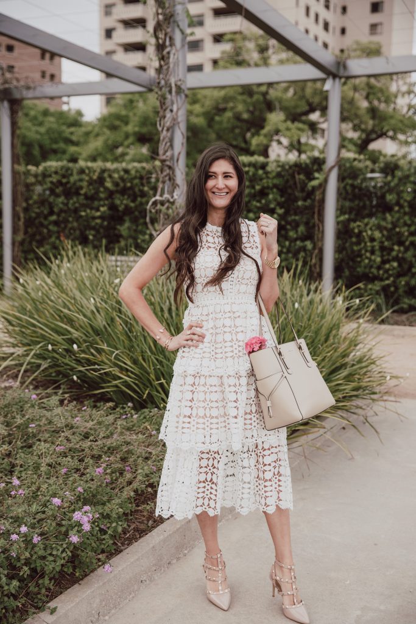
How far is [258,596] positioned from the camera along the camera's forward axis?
102 inches

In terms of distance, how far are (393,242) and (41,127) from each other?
28142mm

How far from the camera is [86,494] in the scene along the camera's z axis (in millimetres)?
2789

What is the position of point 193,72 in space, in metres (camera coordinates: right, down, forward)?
(-0.20, -3.25, 8.46)

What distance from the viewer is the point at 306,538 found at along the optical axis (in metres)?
3.07

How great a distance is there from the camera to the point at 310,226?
9.30 meters

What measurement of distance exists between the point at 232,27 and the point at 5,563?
101 feet

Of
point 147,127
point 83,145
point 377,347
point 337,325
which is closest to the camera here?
point 337,325

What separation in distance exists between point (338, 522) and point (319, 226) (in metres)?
6.16

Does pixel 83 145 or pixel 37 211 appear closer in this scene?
pixel 37 211

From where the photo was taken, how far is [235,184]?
244cm

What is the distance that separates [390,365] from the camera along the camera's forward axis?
6199 millimetres

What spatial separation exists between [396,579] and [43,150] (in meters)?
34.3

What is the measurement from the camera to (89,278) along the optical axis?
17.3ft

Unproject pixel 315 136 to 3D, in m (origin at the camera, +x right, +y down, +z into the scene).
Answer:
(3.52, -5.71, 20.38)

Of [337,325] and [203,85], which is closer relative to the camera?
[337,325]

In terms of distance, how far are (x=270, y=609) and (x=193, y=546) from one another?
64cm

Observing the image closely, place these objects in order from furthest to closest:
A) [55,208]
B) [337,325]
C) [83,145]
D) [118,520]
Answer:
[83,145], [55,208], [337,325], [118,520]

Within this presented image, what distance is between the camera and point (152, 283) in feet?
15.5

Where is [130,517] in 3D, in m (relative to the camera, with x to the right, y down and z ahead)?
(-0.37, 0.97, 2.94)

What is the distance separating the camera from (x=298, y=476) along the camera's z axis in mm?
3832

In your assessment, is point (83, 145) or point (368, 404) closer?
point (368, 404)

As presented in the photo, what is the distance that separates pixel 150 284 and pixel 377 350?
2.99 metres
